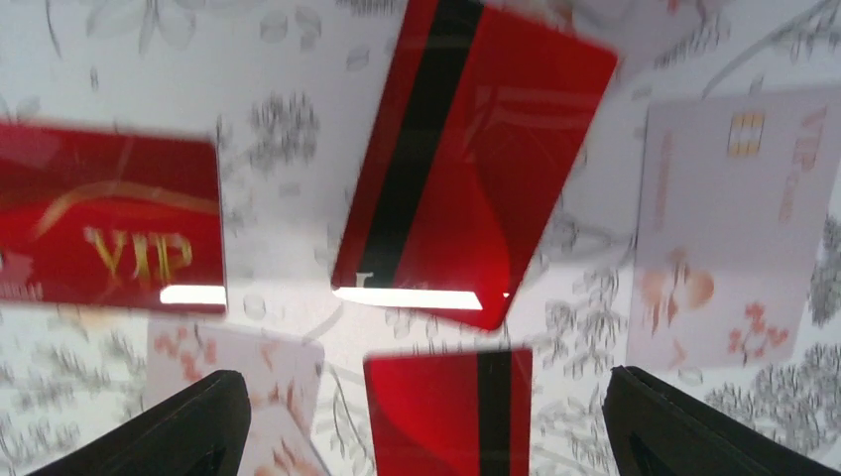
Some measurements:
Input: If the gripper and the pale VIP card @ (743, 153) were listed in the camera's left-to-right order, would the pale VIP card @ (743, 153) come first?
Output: no
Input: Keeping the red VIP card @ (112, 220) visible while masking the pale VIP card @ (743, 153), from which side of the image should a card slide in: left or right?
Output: right
